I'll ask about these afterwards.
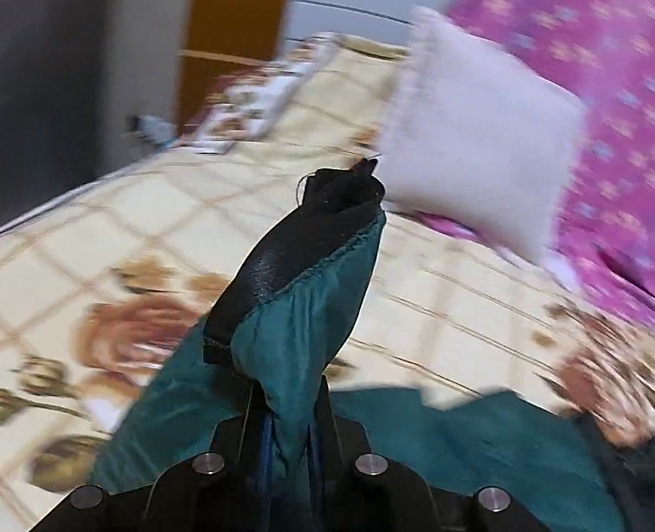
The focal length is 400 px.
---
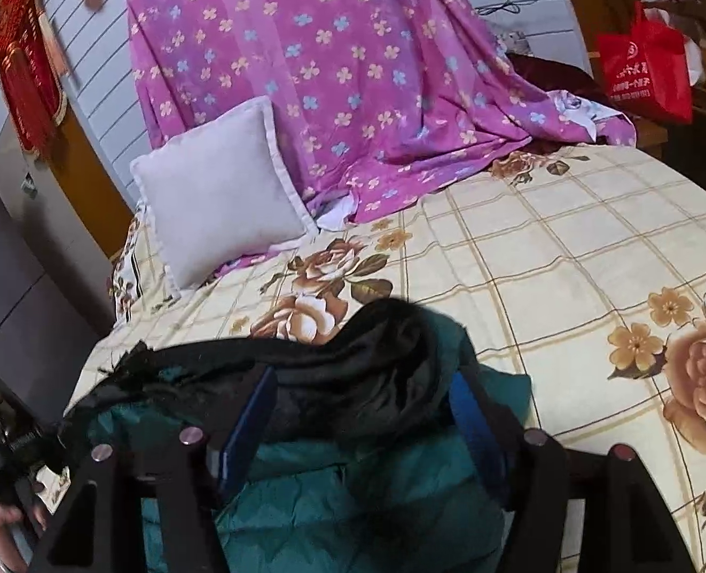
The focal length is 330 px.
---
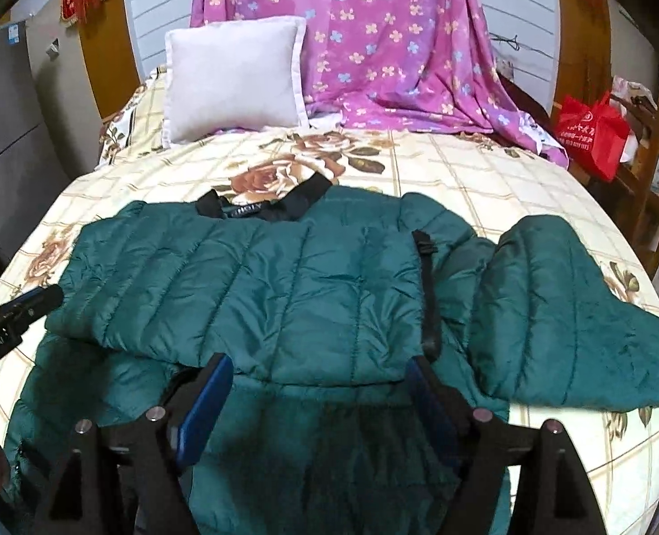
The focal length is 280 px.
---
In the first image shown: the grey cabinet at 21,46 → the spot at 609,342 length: 1.388m
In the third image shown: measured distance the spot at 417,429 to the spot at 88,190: 0.807m
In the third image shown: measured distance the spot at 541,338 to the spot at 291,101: 0.745m
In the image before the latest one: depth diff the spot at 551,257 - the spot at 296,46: -0.320m
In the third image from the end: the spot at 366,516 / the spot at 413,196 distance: 0.649m
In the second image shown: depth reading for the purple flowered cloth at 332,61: 0.670m
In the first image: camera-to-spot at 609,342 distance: 0.499m
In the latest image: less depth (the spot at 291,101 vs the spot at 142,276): the spot at 142,276
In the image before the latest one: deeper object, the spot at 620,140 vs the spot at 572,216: the spot at 620,140
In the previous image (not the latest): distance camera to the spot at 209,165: 0.672m
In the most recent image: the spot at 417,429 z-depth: 0.136m
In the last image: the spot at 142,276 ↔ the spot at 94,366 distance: 0.093m
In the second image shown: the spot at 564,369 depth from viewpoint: 0.226m
